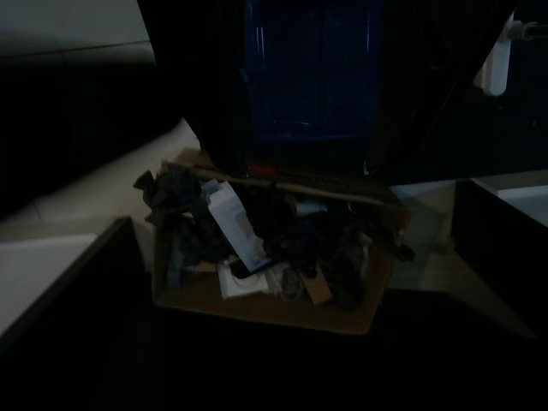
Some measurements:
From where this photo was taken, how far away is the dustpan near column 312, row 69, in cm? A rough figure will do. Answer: Depth: 59 centimeters.
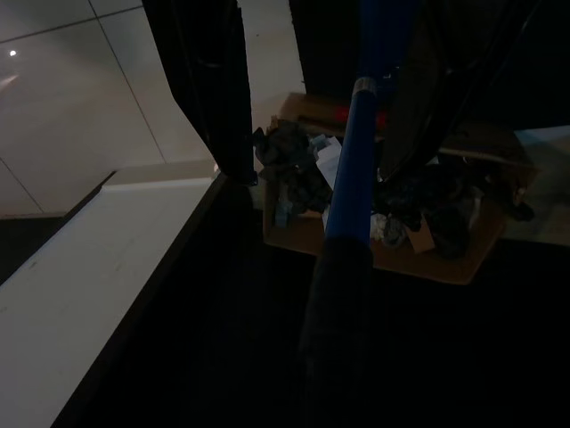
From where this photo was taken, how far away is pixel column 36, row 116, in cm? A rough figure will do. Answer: Depth: 84 centimeters.
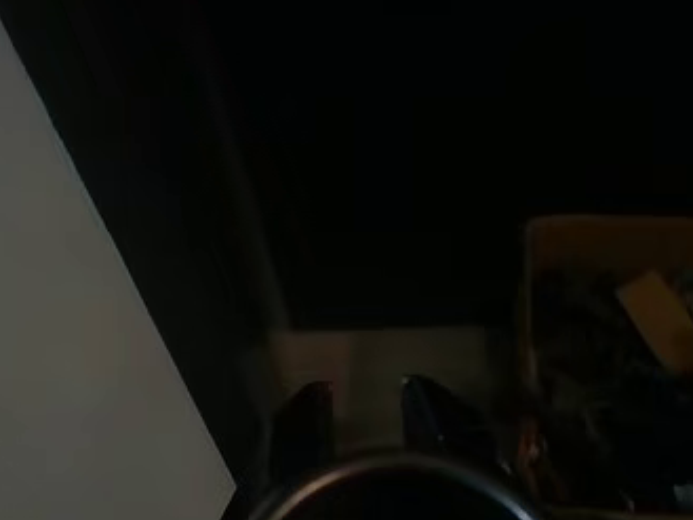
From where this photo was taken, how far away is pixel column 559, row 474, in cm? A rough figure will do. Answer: Depth: 61 centimeters.
